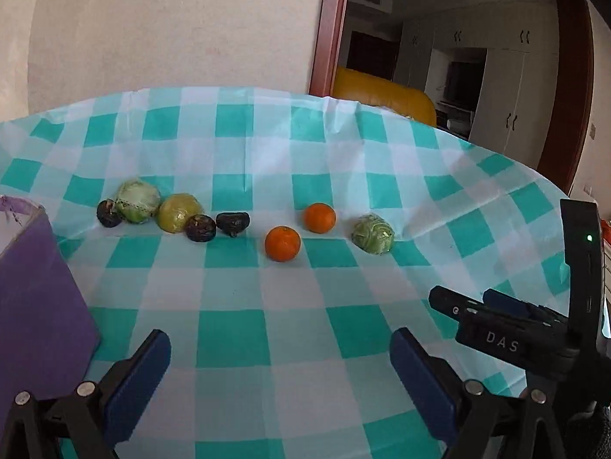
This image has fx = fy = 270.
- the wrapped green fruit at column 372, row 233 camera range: 0.315 m
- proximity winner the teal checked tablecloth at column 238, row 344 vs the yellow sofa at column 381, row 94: The teal checked tablecloth
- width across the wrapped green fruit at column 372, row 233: 0.056 m
